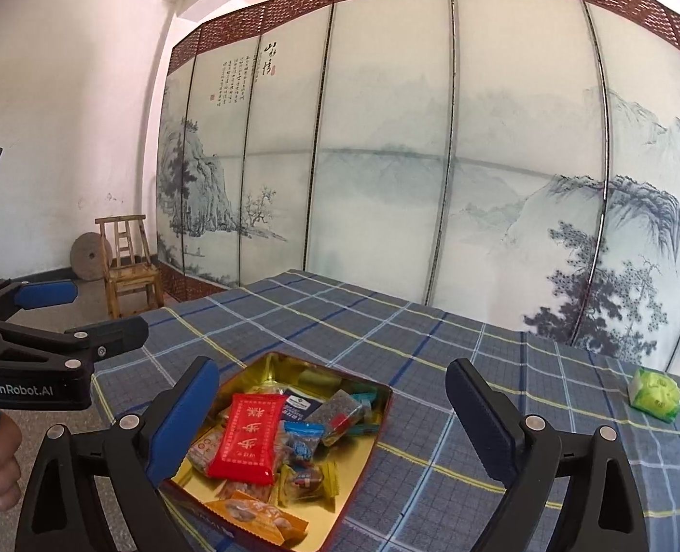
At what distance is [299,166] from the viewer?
1095 millimetres

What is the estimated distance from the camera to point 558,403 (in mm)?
363

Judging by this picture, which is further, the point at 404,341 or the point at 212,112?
the point at 212,112

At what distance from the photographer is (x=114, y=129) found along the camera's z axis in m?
2.023

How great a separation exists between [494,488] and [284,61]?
150.6 centimetres

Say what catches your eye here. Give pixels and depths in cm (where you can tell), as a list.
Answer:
- green packet [658,393]
- tin [325,518]: 19.9 cm

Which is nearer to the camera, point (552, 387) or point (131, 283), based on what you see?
point (552, 387)

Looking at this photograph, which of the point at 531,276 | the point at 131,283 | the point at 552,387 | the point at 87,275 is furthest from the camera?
the point at 87,275

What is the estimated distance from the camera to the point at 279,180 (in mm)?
1182

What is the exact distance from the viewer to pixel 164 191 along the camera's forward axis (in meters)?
1.685

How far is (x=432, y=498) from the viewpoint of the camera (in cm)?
22.6

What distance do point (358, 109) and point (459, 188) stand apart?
440 mm

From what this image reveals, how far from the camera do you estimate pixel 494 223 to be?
76.1cm

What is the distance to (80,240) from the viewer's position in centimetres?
195.7

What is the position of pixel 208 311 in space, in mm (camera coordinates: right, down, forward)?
(-277, 75, 583)

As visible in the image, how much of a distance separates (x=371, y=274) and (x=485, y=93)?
2.320 ft

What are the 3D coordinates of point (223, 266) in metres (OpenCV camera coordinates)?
(-0.633, -0.051, 1.528)

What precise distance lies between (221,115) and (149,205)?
1771mm
